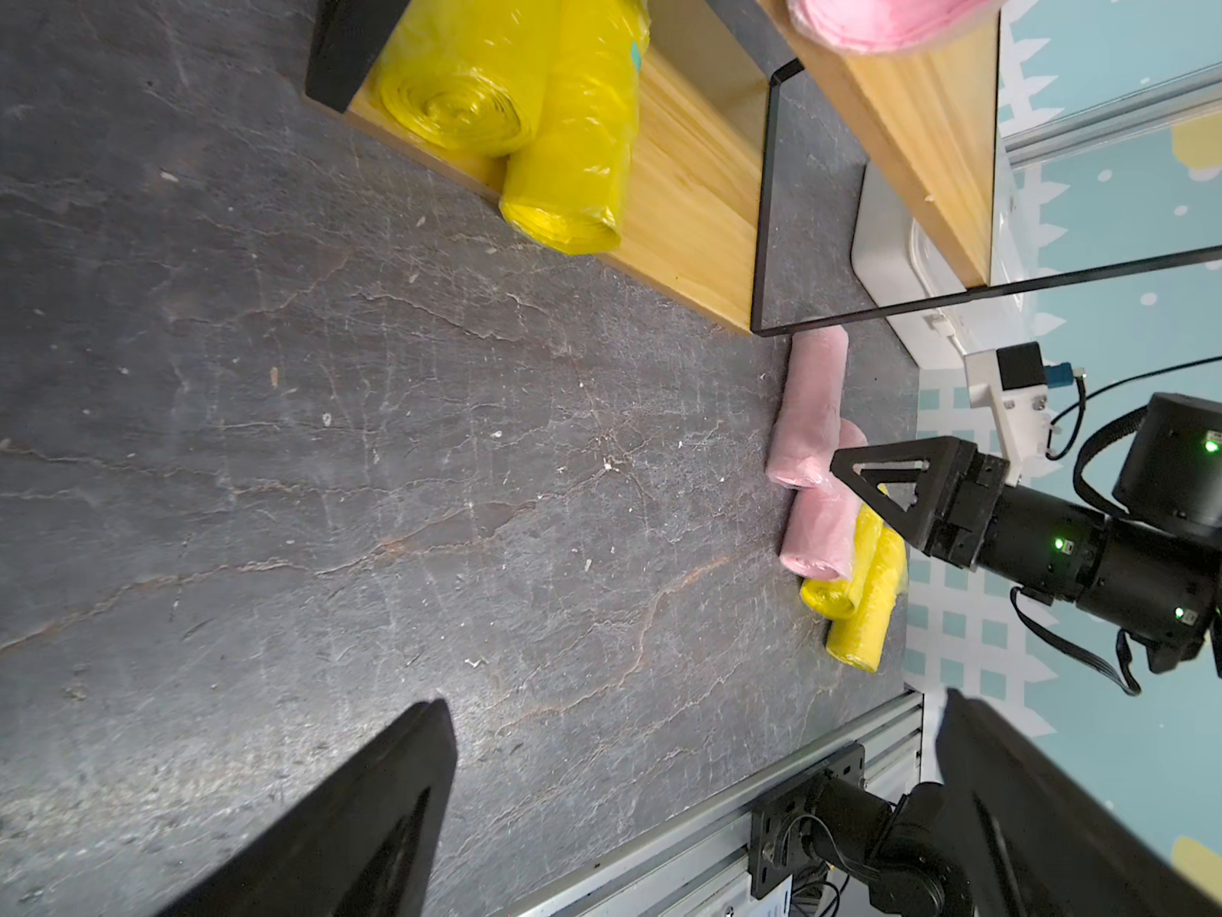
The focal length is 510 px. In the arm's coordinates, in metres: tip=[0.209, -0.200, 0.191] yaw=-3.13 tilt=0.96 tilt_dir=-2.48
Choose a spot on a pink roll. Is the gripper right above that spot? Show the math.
Pink roll: pixel (806, 428)
Spot straight below the gripper: (369, 592)
Offset right in the image ≈ 0.296 m
Offset up in the image ≈ 0.079 m
Image right, in the arm's axes = (cos(yaw), sin(yaw)) = (cos(-3.13), sin(-3.13)) = (-1.000, -0.012)
Image up, in the arm's axes = (-sin(yaw), cos(yaw)) = (0.012, -1.000)
Move = offset right · image right + offset up · image up = 0.296 · (-1.000, -0.012) + 0.079 · (0.012, -1.000) = (-0.295, -0.083) m
New position = tip + move = (0.209, -0.200) + (-0.295, -0.083) = (-0.086, -0.283) m
Distance to move = √((-0.295)² + (-0.083)²) = 0.306 m
Lined up (within 0.02 m)? 0.306 ≥ 0.02, so no
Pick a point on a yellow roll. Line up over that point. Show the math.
Yellow roll: pixel (465, 59)
Spot straight below the gripper: (369, 592)
Offset right in the image ≈ 0.007 m
Offset up in the image ≈ 0.185 m
Image right, in the arm's axes = (cos(yaw), sin(yaw)) = (cos(-3.13), sin(-3.13)) = (-1.000, -0.012)
Image up, in the arm's axes = (-sin(yaw), cos(yaw)) = (0.012, -1.000)
Move = offset right · image right + offset up · image up = 0.007 · (-1.000, -0.012) + 0.185 · (0.012, -1.000) = (-0.005, -0.185) m
New position = tip + move = (0.209, -0.200) + (-0.005, -0.185) = (0.204, -0.385) m
Distance to move = √((-0.005)² + (-0.185)²) = 0.185 m
Lined up before moving (within 0.02 m)? 0.185 ≥ 0.02, so no
